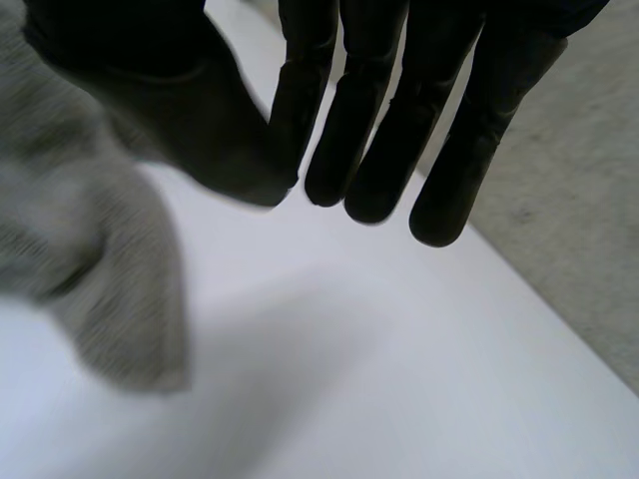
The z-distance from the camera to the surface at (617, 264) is 558 mm.
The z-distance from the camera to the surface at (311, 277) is 422 mm.
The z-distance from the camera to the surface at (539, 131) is 591 mm.
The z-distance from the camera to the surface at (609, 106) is 532 mm.
